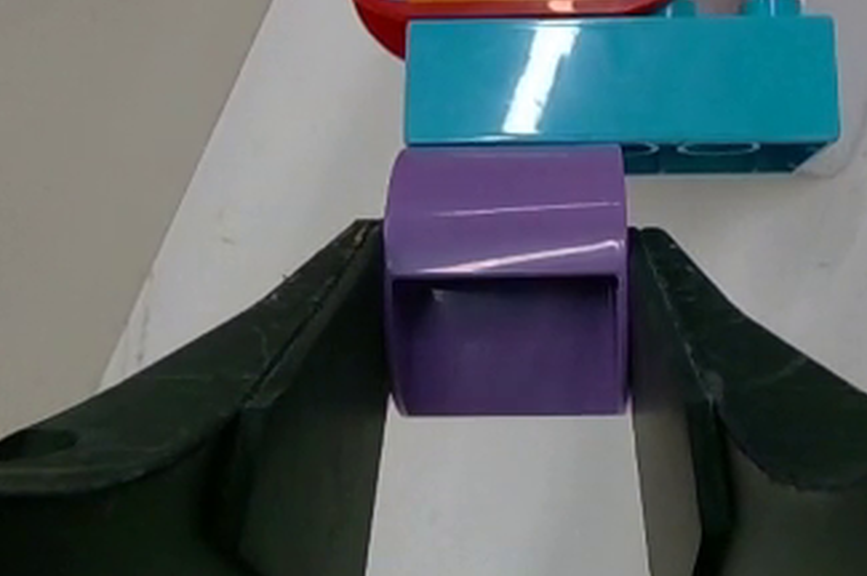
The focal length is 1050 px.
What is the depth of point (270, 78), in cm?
63.9
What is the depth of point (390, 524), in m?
0.472
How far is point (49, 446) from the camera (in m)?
0.073
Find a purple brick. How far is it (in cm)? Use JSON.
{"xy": [505, 241], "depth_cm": 13.3}
